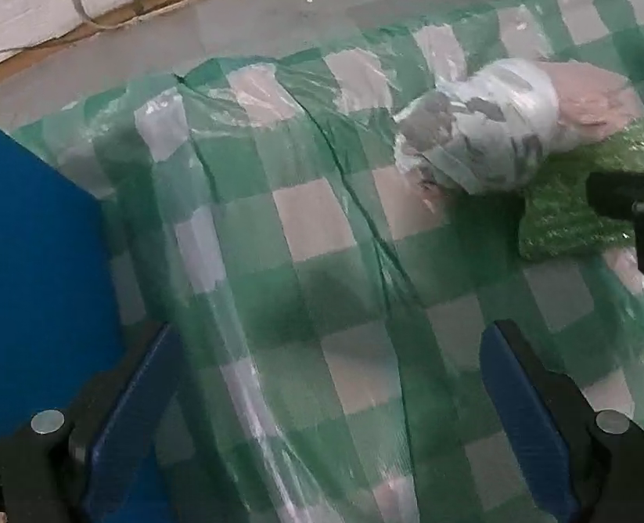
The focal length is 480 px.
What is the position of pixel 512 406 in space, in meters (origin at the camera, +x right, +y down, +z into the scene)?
(0.040, 0.032, 0.094)

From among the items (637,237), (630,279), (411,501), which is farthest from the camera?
(630,279)

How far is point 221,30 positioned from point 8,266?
0.672 metres

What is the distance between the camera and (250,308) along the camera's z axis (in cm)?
20.2

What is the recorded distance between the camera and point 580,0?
22.6cm

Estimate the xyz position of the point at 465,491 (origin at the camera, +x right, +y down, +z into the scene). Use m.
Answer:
(0.062, 0.103, 0.189)

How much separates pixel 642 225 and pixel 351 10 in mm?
695

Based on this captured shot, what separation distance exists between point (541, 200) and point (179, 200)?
169 mm

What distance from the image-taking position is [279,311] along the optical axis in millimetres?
203

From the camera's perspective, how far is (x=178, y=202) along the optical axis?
0.711 feet

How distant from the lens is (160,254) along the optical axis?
0.714 ft

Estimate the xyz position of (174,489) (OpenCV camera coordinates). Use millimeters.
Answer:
(-68, 108, 200)

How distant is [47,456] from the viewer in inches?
2.65

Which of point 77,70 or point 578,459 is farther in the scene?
point 77,70

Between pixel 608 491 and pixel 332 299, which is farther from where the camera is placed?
pixel 332 299

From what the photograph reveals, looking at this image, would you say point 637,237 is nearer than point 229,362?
Yes

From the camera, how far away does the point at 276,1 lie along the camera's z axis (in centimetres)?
69.8

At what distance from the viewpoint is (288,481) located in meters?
0.185

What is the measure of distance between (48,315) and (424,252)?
16.2 cm

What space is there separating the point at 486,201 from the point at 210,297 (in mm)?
136

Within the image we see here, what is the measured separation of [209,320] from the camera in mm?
204

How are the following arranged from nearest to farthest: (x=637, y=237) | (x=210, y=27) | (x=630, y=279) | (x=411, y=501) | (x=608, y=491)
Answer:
(x=608, y=491) < (x=637, y=237) < (x=411, y=501) < (x=630, y=279) < (x=210, y=27)

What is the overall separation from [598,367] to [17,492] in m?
0.232
